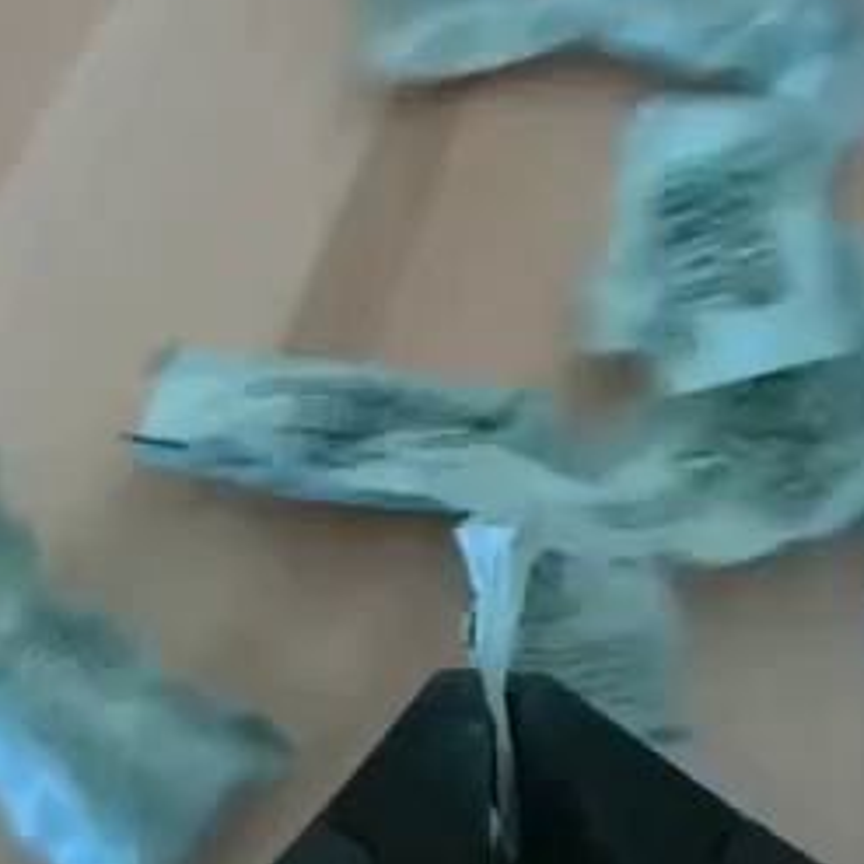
Query: Which side of the pale green packet located at (110,760), left or right in the camera view, faces away from the green-white paper packet located at (715,281)?
a) left
b) right
Result: a
Query: If I drag the green-white paper packet located at (715,281) straight toward the pale green packet located at (110,760), which way does it move in the image, right or left?
a) left
b) right
Result: a
